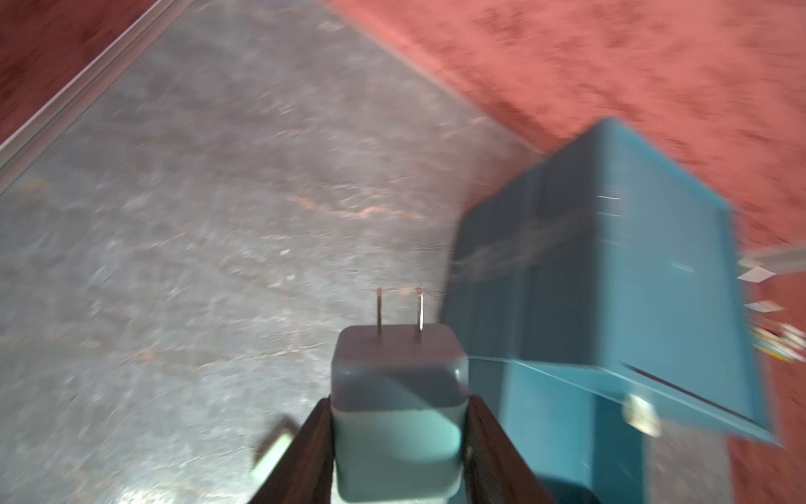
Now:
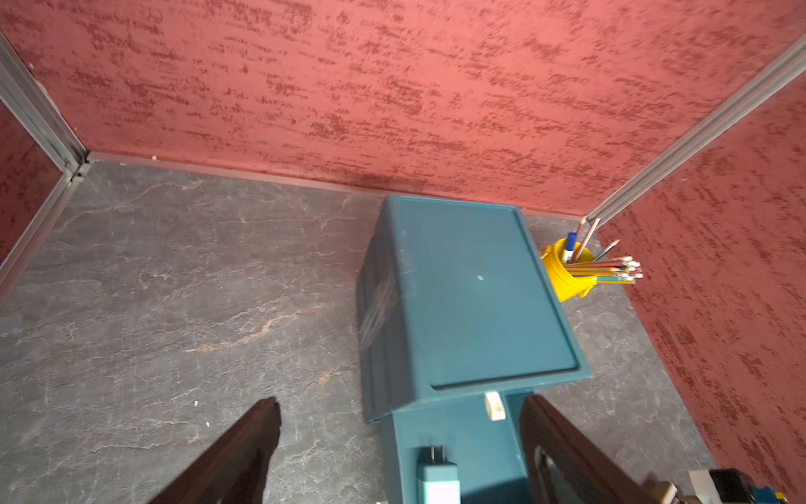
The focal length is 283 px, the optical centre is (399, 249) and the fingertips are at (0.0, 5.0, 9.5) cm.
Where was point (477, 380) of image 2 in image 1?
[659, 378]
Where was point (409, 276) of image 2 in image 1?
[619, 222]
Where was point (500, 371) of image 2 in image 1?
[678, 381]
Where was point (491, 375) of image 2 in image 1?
[671, 380]
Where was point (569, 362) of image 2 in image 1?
[748, 412]
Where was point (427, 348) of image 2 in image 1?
[620, 316]
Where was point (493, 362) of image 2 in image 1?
[673, 367]
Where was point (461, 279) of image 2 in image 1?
[665, 260]
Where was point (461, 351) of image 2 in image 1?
[646, 338]
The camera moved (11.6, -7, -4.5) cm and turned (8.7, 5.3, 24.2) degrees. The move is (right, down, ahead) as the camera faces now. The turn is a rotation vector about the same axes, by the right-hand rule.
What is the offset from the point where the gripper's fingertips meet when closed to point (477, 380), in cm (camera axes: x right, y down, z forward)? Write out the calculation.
Match in image 1: (659, 378)
Lens distortion: small
Corrected for the turn = (659, 378) rotated by (-8.7, -5.3, -24.2) degrees = (662, 306)
Parallax in x = 662 - 477 = 185 px
Pixels from centre = 662 - 399 = 263 px
Depth = (focal length · move right - pixels from centre · move ahead) / parallax = (283 · 11.6 - 263 · (-4.5)) / 185 = (3282.8 - (-1183.5)) / 185 = 4466.3 / 185 = 24.1 cm
Right of the camera ≈ 6.7 cm
Down from the camera ≈ 10.4 cm
Offset = (right, down, depth) - fingertips = (6.7, 10.4, 24.1) - (0.0, 5.0, 9.5) = (6.7, 5.4, 14.6) cm
Would the fingertips close on that exact spot? no
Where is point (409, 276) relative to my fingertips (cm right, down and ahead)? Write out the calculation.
Match in image 1: (619, 222)
Lens distortion: small
Corrected for the turn = (619, 222) rotated by (-8.7, -5.3, -24.2) degrees = (557, 189)
Parallax in x = 557 - 409 = 148 px
Pixels from centre = 557 - 399 = 158 px
Depth = (focal length · move right - pixels from centre · move ahead) / parallax = (283 · 11.6 - 158 · (-4.5)) / 148 = (3282.8 - (-711)) / 148 = 3993.8 / 148 = 27.0 cm
Right of the camera ≈ 1.0 cm
Down from the camera ≈ 2.4 cm
Offset = (right, down, depth) - fingertips = (1.0, 2.4, 27.0) - (0.0, 5.0, 9.5) = (1.0, -2.6, 17.5) cm
Would the fingertips close on that exact spot? no
